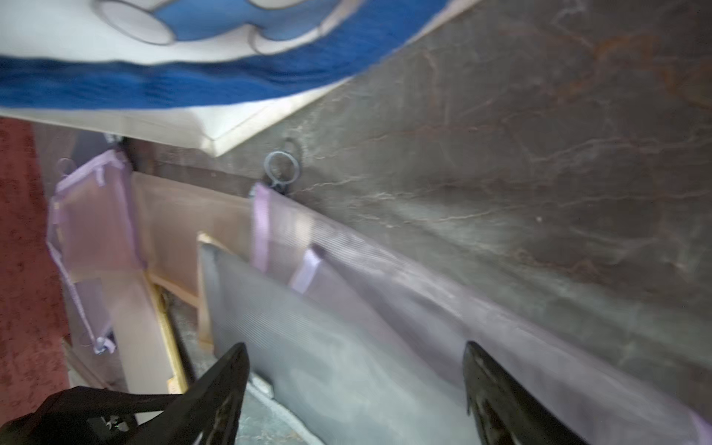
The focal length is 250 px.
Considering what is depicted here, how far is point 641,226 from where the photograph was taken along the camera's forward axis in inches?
3.92

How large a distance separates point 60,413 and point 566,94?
34.0 cm

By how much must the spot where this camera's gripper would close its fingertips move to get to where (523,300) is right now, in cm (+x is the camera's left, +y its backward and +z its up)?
(-8.4, -2.7, 1.3)

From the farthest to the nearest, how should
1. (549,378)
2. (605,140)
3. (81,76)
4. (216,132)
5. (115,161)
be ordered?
(115,161) > (216,132) > (549,378) > (605,140) > (81,76)

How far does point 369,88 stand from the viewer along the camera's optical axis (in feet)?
0.470

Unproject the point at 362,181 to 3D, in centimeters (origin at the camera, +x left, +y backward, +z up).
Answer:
(-0.7, -15.3, 2.1)

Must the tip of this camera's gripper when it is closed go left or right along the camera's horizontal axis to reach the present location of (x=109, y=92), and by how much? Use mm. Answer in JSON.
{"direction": "left", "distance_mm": 71}

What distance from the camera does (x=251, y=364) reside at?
20.1cm

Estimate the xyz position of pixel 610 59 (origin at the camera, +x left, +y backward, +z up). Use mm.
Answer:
(-101, -97, 57)

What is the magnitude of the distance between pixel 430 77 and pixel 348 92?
0.048m

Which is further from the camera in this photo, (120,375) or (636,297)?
(120,375)

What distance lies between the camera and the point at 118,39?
99 mm

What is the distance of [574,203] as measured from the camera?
108 mm

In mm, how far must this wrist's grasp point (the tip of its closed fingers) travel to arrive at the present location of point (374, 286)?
67

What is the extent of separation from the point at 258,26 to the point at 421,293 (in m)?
0.147

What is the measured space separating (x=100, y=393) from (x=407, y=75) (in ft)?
0.968

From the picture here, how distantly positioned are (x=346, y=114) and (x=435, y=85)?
52 mm

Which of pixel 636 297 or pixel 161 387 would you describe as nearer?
pixel 636 297

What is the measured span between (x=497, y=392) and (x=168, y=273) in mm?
326

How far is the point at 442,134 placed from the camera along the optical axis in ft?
0.423

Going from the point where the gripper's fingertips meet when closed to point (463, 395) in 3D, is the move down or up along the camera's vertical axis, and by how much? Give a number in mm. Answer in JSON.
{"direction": "down", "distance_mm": 44}

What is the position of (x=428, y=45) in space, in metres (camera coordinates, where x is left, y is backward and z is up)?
(-0.039, -0.126, 0.081)

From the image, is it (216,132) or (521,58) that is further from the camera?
(216,132)

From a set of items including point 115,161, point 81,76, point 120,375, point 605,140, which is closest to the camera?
point 81,76

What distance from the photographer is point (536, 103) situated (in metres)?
0.109

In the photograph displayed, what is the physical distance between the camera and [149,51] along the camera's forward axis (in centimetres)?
10.6

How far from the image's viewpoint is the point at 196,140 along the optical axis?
0.633 ft
